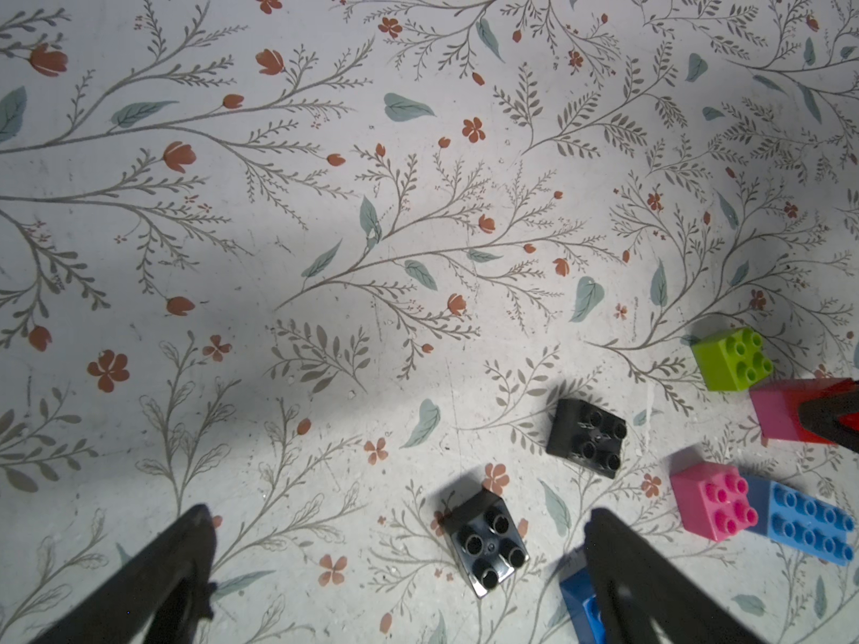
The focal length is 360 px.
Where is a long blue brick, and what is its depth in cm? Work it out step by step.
Location: (801, 521)
Endpoints: (786, 545), (806, 496)
Apparent size = √((806 - 786)² + (545 - 496)²) = 53 px
Actual size ≈ 3.1 cm
Distance from the camera = focal length · actual size / apparent size = 360 · 3.1 / 53 = 21.1 cm
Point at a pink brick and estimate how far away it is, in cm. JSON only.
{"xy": [708, 486], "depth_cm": 21.1}
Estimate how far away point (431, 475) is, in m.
0.19
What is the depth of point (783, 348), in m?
0.27
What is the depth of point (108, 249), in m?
0.17
